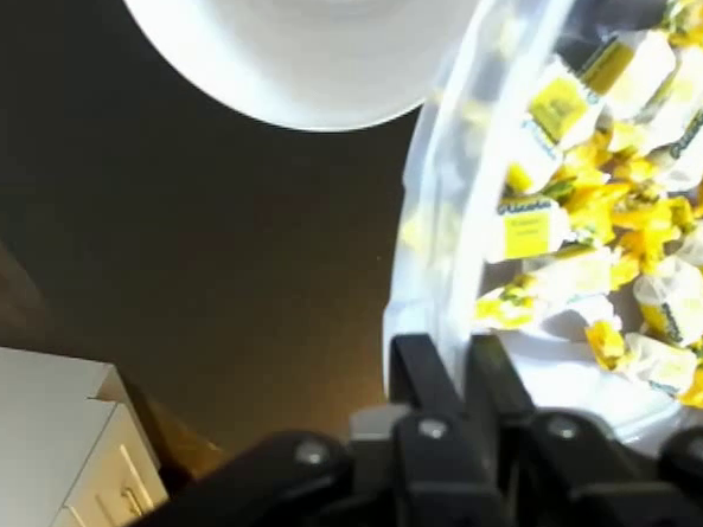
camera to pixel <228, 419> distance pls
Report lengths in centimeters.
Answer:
78.7 centimeters
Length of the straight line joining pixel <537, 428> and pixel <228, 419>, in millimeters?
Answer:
682 millimeters
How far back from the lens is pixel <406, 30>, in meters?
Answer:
0.415 meters
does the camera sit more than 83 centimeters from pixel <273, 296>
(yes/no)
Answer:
no
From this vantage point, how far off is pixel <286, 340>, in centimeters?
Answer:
68.0 centimeters
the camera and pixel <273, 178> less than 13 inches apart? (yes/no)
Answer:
no
